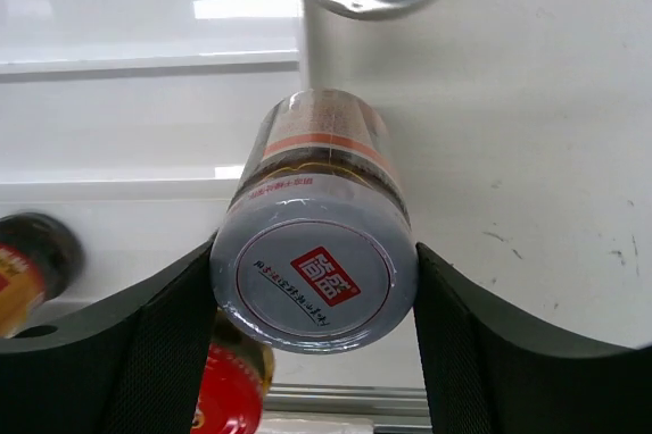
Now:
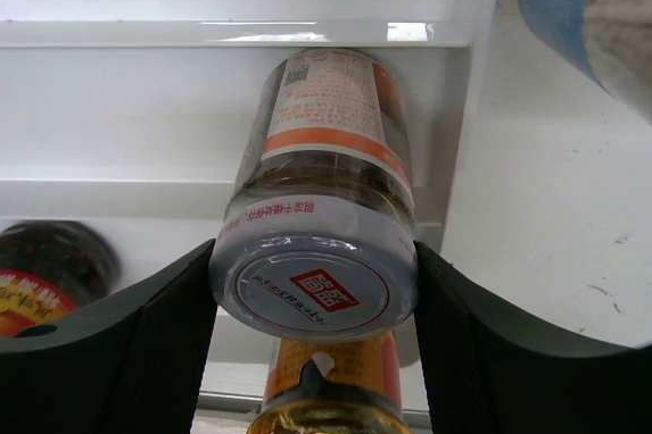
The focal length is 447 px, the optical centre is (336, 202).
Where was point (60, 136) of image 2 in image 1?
[38, 141]
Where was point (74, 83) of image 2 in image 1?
[46, 98]
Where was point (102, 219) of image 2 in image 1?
[71, 211]
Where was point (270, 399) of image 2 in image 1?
hidden
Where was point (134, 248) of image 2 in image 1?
[97, 235]
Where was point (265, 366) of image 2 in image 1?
hidden
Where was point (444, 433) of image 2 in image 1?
on the gripper
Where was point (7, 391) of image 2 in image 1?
on the gripper
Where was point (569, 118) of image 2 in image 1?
[411, 89]
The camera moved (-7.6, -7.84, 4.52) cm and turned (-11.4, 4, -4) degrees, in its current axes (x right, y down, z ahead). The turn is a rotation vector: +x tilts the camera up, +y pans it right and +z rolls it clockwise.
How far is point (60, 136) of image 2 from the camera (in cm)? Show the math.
Same point in image 1: (38, 141)
Lens distortion: small
Without the rotation = (38, 141) rotated by (11.4, -4, 4) degrees = (-19, 16)
Shift in y = 16 - 136 = -120 px
Pixels from centre = 16 - 202 = -186 px
Depth = (focal length × move down - pixels from centre × move ahead) / shift = (447 × (-7.84) - (-186) × 4.52) / (-120) = (-3504.48 - (-840.72)) / (-120) = -2663.76 / (-120) = 22.2 cm
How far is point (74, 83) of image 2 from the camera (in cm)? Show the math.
Same point in image 1: (46, 98)
Lens distortion: small
Without the rotation = (46, 98) rotated by (11.4, -4, 4) degrees = (-13, -35)
Shift in y = -35 - 83 = -118 px
Pixels from centre = -35 - 202 = -237 px
Depth = (focal length × move down - pixels from centre × move ahead) / shift = (447 × (-7.84) - (-237) × 4.52) / (-118) = (-3504.48 - (-1071.24)) / (-118) = -2433.24 / (-118) = 20.6 cm
